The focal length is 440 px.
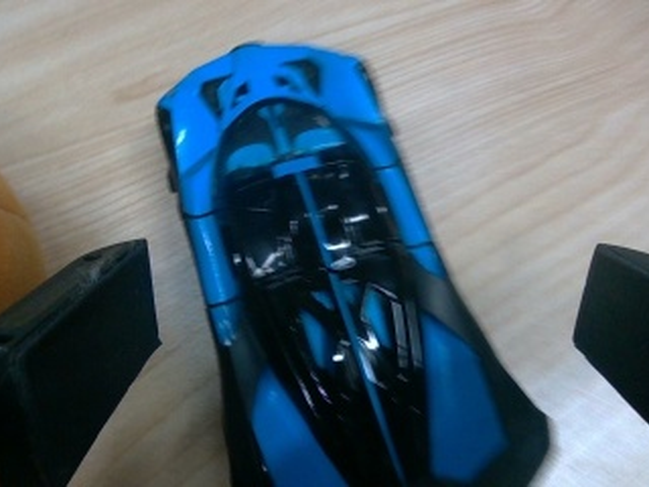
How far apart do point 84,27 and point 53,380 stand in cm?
16.2

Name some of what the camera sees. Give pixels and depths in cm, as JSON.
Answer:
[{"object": "blue toy car", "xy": [331, 295], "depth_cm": 10.3}]

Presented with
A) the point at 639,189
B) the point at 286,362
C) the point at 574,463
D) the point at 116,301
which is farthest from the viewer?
the point at 639,189

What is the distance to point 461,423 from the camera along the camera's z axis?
96 millimetres

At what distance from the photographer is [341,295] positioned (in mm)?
103

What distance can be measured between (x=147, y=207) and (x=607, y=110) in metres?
0.169

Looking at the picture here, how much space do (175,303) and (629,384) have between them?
0.115 metres

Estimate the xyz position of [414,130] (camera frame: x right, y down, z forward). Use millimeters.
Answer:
(32, -40, 157)

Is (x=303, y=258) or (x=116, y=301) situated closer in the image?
(x=116, y=301)

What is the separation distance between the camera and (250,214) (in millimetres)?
112

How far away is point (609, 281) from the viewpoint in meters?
0.079

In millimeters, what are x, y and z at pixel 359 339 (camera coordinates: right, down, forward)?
(8, 22, 99)

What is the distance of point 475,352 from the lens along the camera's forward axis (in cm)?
9.8

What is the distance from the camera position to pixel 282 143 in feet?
0.383

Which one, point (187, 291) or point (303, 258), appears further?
point (187, 291)

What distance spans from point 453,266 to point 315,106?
65mm

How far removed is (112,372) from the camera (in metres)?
0.074

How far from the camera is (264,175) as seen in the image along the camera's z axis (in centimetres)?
11.4
